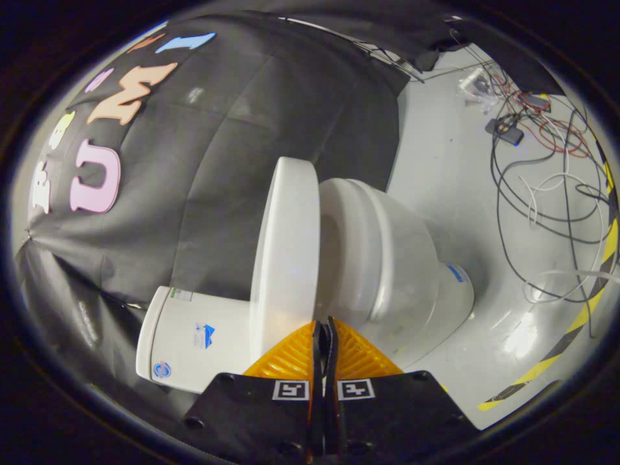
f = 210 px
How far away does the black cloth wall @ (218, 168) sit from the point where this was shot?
0.597 meters
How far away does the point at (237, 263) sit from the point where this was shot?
0.715 meters
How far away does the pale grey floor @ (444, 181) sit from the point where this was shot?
0.460 meters
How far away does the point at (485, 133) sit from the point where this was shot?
0.314 meters
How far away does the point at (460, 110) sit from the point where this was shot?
0.393 meters
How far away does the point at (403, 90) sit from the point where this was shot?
0.706 meters
